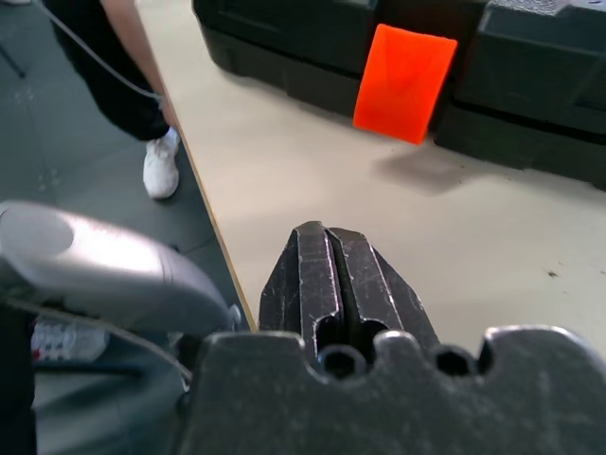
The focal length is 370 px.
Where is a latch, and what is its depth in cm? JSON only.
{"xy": [404, 81], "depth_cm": 14.2}
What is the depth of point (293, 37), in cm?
16.8
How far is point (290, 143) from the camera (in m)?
0.194
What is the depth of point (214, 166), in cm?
19.0
